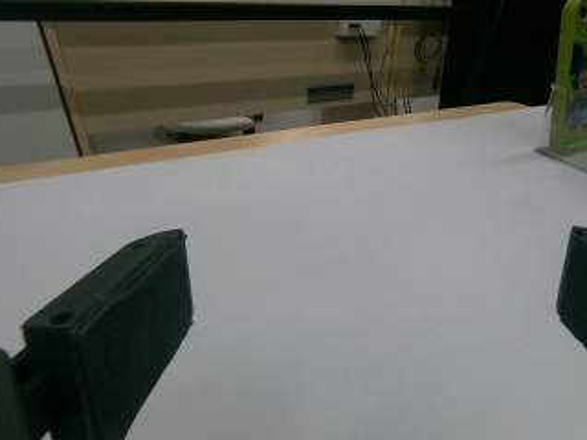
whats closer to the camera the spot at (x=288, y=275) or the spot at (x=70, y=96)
spot at (x=288, y=275)
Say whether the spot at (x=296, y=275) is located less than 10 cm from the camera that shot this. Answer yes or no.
no
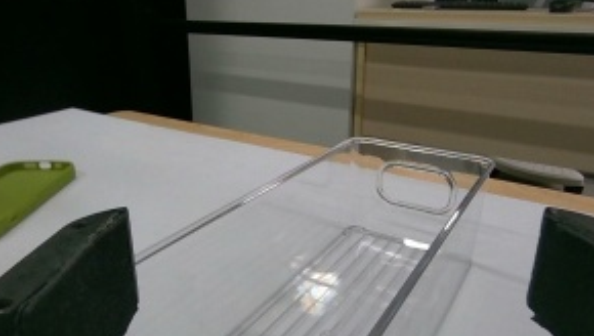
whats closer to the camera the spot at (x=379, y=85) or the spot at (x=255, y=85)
spot at (x=379, y=85)
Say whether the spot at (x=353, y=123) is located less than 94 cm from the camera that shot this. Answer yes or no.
no
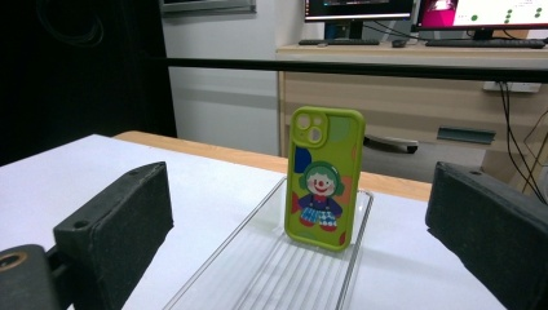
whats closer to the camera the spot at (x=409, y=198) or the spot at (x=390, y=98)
spot at (x=409, y=198)
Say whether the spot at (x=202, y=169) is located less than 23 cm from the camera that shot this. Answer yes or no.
no
